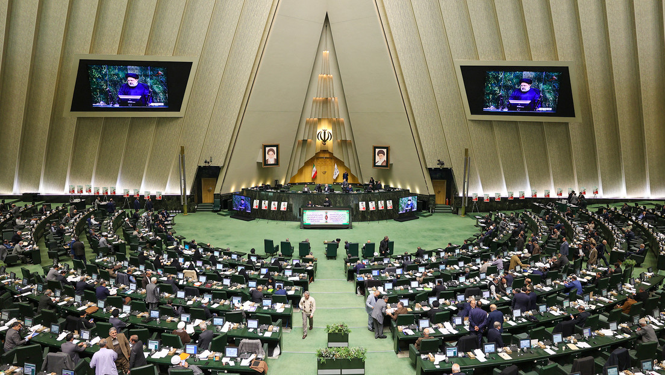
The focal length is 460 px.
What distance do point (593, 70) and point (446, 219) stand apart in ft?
41.5

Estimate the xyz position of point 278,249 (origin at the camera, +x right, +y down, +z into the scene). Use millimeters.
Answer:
(-2508, 2872, 21406)

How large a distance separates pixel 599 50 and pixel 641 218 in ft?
33.2

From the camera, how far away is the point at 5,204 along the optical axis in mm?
27719

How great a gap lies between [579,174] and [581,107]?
16.5 feet

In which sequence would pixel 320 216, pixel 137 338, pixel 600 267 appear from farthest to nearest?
pixel 320 216 > pixel 600 267 > pixel 137 338

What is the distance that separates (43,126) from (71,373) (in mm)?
25332

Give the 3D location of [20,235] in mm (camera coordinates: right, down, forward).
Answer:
(-14263, 2187, 21016)

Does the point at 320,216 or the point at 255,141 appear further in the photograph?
the point at 255,141

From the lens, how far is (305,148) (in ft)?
126

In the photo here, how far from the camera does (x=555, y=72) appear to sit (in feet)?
92.0

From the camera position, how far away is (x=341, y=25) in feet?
104

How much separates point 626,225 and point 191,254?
21885 mm

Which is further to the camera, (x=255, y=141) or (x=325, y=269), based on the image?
(x=255, y=141)

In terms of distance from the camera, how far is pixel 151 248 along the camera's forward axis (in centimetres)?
2061

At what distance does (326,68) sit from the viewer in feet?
117

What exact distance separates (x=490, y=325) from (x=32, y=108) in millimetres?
30170

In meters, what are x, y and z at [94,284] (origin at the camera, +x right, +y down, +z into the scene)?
(-7.62, 3.12, 14.77)

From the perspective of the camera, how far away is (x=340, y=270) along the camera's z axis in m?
18.9

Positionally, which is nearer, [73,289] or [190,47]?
[73,289]

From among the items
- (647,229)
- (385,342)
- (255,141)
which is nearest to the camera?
(385,342)

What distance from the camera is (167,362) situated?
9922mm

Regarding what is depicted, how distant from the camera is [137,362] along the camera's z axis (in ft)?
31.3
